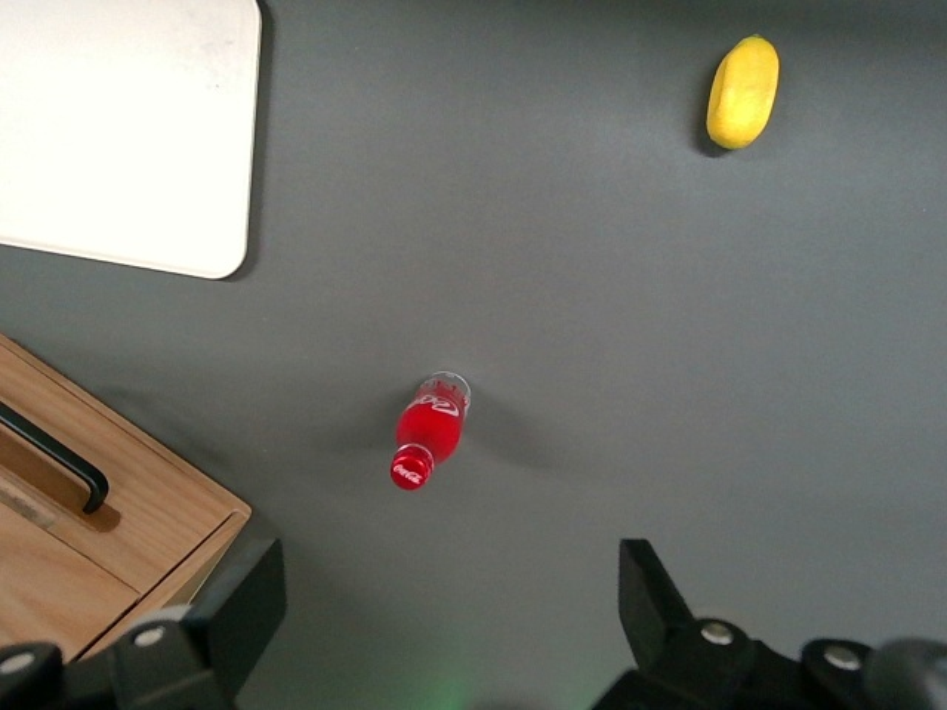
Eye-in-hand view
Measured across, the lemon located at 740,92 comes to 5.3 cm.
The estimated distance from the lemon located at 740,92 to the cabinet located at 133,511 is 64.0 cm.
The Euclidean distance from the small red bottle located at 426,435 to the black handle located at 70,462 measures 30.6 cm.
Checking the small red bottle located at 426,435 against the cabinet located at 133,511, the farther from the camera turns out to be the cabinet.
